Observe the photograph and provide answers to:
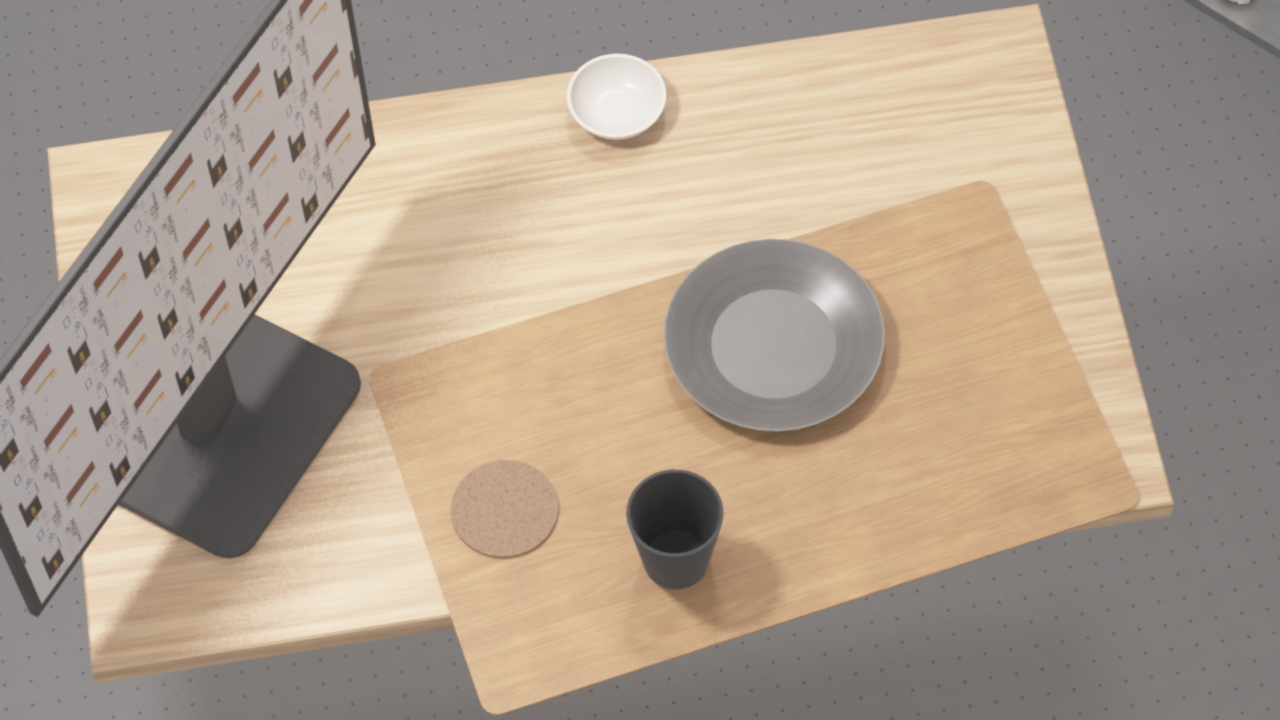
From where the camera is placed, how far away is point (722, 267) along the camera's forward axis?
9.630 feet

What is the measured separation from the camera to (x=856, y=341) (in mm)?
2901

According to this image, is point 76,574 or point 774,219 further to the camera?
point 76,574

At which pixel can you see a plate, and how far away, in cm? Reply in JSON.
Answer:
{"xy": [774, 334], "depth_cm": 291.5}

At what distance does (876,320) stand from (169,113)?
4.507 ft

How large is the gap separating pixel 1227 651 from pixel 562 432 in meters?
1.064

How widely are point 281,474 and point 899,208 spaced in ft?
2.043

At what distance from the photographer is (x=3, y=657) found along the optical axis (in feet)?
11.924

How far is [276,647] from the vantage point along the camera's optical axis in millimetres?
2794

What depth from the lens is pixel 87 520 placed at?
2.681m

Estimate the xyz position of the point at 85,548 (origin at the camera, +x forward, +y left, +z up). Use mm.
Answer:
(2705, 467, -159)

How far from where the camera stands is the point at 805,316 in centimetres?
292.4

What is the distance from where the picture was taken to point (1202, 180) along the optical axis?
153.82 inches

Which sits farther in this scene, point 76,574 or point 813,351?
point 76,574

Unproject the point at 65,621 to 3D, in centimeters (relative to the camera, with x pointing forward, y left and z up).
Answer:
(365.4, 65.3, -29.7)

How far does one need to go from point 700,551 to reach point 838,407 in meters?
0.222

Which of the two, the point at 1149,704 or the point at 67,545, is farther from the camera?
the point at 1149,704

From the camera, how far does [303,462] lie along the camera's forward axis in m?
2.859

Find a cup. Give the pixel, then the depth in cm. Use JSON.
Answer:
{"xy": [675, 526], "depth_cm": 281.7}
